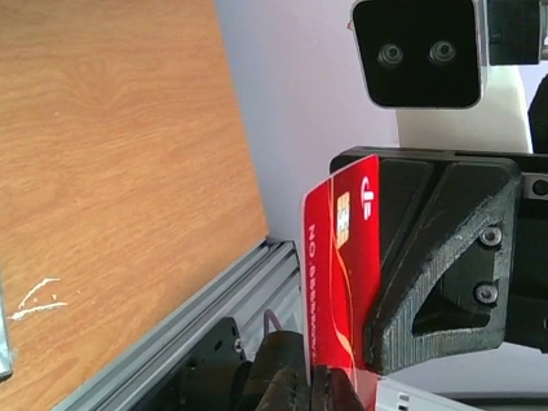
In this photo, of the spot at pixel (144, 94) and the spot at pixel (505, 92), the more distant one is the spot at pixel (144, 94).
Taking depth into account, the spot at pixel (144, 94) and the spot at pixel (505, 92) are 16 in apart.
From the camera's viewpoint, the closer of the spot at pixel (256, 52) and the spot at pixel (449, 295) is the spot at pixel (449, 295).
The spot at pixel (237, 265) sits 25 in from the camera.
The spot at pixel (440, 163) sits 7 in from the camera.
